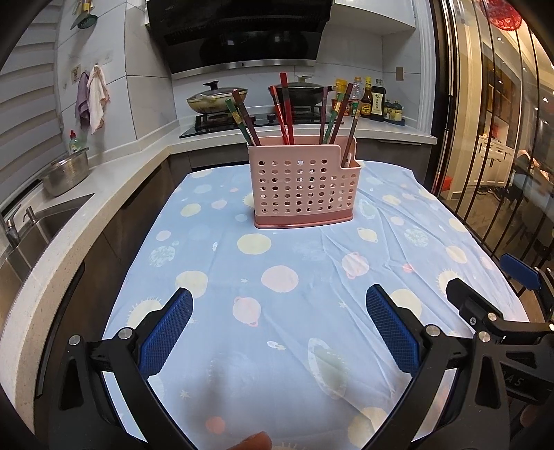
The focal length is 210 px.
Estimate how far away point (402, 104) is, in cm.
103.0
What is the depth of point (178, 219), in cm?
39.9
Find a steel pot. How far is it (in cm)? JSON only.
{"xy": [208, 102], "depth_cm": 83.1}
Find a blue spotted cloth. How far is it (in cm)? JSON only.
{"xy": [281, 350], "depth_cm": 19.8}
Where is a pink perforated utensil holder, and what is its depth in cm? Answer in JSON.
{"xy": [301, 185], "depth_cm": 32.7}
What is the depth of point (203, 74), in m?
1.025
